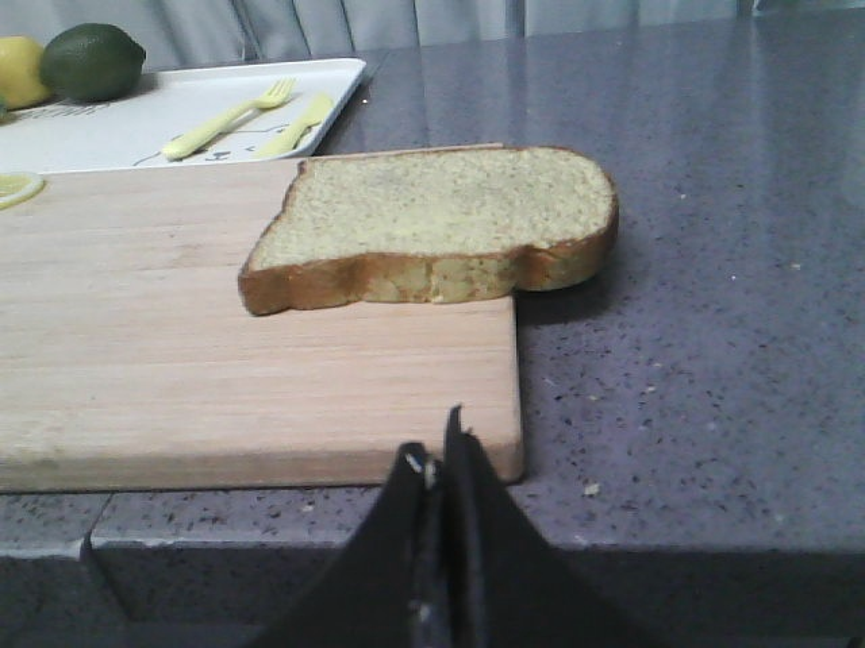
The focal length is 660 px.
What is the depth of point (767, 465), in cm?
18.6
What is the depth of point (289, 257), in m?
0.250
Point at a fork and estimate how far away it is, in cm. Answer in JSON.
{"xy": [184, 145], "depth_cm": 45.8}
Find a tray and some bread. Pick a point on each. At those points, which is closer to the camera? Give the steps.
Tray: at (61, 135), depth: about 53.3 cm
Bread: at (442, 226), depth: about 26.4 cm
Comparison: 26.4 < 53.3
Answer: bread
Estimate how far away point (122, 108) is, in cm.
58.6
